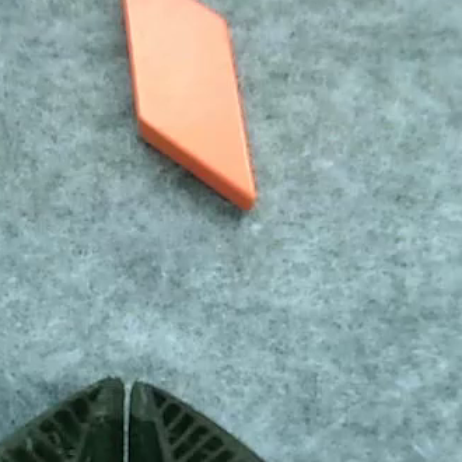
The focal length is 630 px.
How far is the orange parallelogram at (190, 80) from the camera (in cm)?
15.4
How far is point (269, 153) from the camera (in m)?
0.159
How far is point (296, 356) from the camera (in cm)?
14.5
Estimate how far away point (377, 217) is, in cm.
15.3
